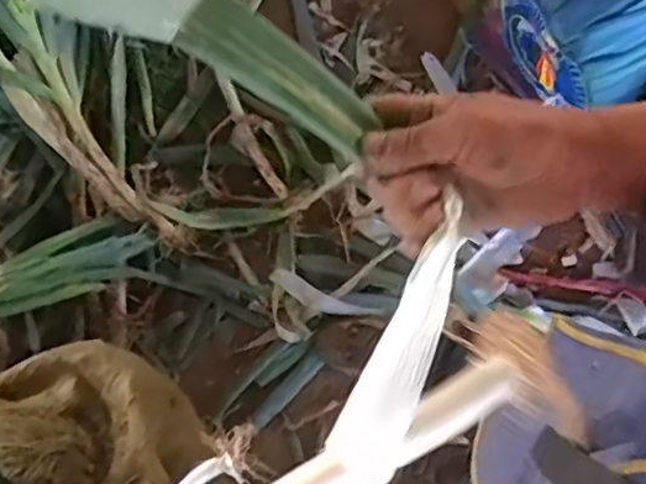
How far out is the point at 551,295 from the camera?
3.908ft

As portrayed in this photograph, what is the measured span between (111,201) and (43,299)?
201 millimetres

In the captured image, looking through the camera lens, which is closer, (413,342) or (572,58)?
(413,342)

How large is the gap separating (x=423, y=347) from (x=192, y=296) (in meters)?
0.88

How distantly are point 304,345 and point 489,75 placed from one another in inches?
24.43

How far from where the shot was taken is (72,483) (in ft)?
3.03

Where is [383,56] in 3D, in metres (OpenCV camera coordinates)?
(0.117, -0.358, 1.360)

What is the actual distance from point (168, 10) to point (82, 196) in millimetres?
863

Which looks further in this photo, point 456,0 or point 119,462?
point 456,0

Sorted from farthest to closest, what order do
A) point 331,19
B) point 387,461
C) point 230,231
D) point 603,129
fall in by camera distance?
1. point 331,19
2. point 230,231
3. point 387,461
4. point 603,129

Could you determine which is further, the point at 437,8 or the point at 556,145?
the point at 437,8

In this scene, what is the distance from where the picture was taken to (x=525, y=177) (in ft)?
1.22

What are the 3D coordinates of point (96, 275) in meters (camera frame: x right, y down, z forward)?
(-0.346, 0.052, 1.085)

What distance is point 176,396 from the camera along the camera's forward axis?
977 millimetres

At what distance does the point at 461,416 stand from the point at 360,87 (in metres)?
1.03

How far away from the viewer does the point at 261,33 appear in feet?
1.19

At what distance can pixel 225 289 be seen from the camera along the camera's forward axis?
1.22 metres

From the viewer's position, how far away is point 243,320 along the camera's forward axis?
48.40 inches

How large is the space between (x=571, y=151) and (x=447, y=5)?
1.16m

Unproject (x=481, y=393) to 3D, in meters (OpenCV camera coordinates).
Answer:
(0.094, 0.090, 0.423)

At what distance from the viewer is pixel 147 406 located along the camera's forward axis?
94.2cm

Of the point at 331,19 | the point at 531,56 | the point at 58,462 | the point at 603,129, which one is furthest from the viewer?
the point at 331,19

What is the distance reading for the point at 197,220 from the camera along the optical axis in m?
1.23
